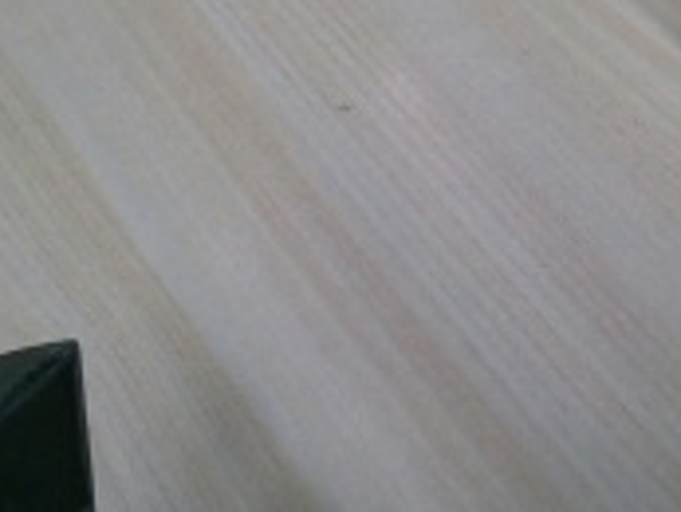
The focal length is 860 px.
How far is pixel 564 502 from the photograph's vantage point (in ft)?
0.380

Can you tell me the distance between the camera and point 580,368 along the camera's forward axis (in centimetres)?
12.5

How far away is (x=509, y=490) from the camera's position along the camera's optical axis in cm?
11.8

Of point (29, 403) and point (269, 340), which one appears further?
point (269, 340)

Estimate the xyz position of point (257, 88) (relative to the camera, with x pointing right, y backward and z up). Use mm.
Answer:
(-14, -154, 29)

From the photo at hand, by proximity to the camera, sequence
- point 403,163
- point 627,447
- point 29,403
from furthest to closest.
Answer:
1. point 403,163
2. point 627,447
3. point 29,403

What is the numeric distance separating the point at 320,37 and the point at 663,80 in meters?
0.061

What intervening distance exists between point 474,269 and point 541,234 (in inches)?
0.49

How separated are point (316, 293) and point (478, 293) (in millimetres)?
25

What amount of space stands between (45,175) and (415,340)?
0.070 m

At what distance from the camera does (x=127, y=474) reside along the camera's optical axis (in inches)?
4.91

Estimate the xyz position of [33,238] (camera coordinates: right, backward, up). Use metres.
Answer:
(-0.050, -0.145, 0.003)

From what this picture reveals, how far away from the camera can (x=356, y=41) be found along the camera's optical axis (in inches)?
6.18

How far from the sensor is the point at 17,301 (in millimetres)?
140

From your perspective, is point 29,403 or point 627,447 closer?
point 29,403

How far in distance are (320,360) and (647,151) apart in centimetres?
6.4

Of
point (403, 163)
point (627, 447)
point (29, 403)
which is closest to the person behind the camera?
point (29, 403)

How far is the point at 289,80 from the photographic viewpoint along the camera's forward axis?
6.09 inches

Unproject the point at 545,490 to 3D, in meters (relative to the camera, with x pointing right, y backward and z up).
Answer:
(0.029, -0.117, -0.033)

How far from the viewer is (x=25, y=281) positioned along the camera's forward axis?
5.58 inches

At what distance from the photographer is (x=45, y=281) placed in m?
0.141

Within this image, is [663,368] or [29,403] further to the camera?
[663,368]

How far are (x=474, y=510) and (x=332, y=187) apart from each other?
57 millimetres
